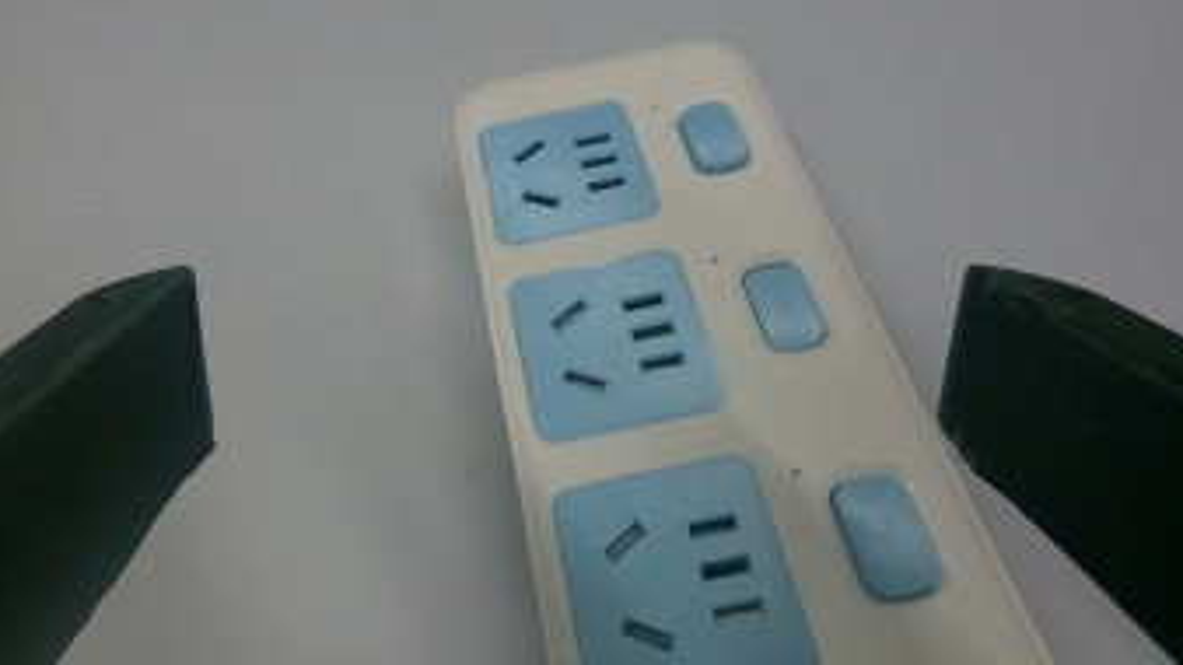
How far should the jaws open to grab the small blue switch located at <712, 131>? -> Somewhere near 0.5 in.
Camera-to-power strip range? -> Its depth is about 4.6 in.
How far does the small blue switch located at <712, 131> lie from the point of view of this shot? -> Around 6.4 in.
